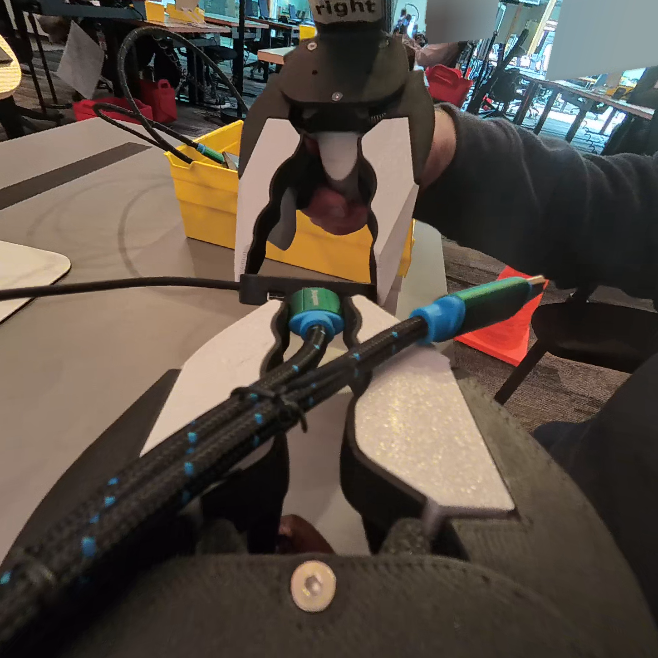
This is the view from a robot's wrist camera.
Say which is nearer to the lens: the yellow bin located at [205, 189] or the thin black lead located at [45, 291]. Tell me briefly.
That would be the thin black lead.
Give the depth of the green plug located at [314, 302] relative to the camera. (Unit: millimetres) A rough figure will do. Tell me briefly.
The green plug located at [314, 302] sits about 125mm away.
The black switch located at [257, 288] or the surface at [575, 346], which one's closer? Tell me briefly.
Should be the black switch located at [257, 288].
